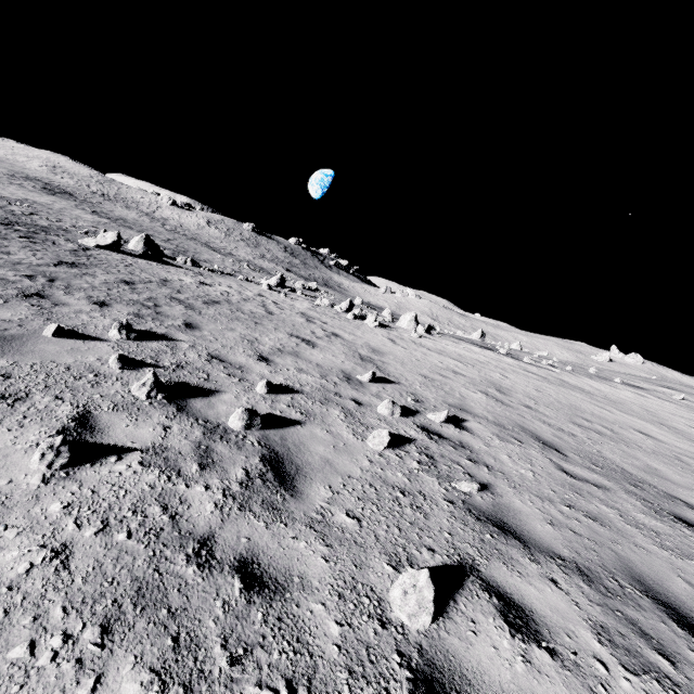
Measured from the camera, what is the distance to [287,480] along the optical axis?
3502mm

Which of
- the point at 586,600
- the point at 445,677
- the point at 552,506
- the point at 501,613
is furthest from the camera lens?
the point at 552,506

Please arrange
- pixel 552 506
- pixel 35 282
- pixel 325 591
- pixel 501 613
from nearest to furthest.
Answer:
pixel 325 591 → pixel 501 613 → pixel 552 506 → pixel 35 282

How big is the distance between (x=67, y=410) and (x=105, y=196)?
90265mm

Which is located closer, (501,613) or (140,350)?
(501,613)

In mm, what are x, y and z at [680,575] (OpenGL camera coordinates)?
(3750, -2567, -3902)

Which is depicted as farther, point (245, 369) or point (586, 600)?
point (245, 369)

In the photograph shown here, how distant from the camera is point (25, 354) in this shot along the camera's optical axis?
14.9 ft

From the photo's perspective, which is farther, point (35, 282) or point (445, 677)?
point (35, 282)

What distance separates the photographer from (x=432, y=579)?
2.80m

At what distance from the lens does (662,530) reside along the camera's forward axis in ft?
15.8

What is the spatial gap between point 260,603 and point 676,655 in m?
3.31

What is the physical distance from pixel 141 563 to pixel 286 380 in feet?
14.1

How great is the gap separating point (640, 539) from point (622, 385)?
1685cm

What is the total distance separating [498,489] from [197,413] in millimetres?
4016

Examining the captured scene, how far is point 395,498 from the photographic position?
148 inches

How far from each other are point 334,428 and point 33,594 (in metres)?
3.47

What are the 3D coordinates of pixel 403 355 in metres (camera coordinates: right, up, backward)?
(2.03, -0.29, -12.34)

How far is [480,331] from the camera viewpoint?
35875 millimetres

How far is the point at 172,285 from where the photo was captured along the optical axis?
45.1 feet

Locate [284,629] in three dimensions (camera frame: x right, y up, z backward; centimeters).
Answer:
(-37, -170, -209)

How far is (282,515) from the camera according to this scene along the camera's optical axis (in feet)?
9.86

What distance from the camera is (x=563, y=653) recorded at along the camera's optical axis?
248 centimetres
